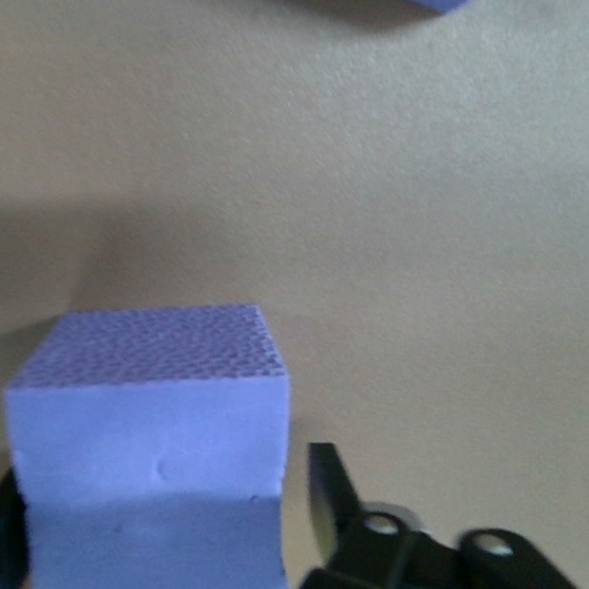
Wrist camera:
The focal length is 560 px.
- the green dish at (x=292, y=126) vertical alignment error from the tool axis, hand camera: Not visible
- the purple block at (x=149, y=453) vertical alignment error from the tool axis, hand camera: Up by 2.5 cm
